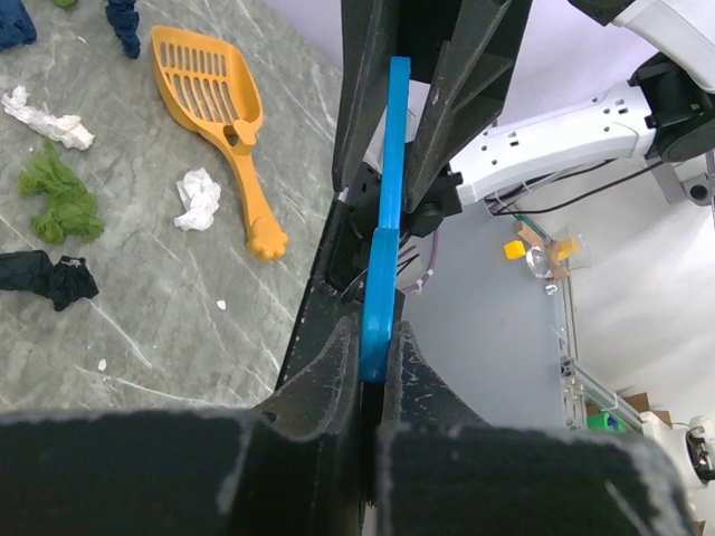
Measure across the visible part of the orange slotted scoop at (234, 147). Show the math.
Real span ~ 24.3 cm
Edges: (180, 29), (283, 252)
Apparent span = sqrt((283 - 180)**2 + (252 - 29)**2) = 246 px
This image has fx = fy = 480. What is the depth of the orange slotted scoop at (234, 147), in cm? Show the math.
Depth = focal length * real span / apparent span = 480 * 24.3 / 246 = 47.4 cm
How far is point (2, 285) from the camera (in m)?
0.304
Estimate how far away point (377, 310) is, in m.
0.125
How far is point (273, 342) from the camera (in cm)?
44.5
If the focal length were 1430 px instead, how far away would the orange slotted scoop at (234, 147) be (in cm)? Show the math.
Depth = focal length * real span / apparent span = 1430 * 24.3 / 246 = 141.3 cm
